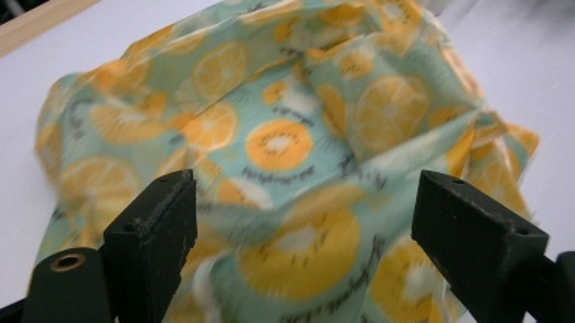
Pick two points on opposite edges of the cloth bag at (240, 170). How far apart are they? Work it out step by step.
Physical span ≈ 28.6 cm
Endpoints: (45, 170), (521, 170)
Span in pixels = 521 − 45 = 476 px
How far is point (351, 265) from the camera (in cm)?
12.1
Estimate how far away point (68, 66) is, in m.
0.29
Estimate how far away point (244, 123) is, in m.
0.24
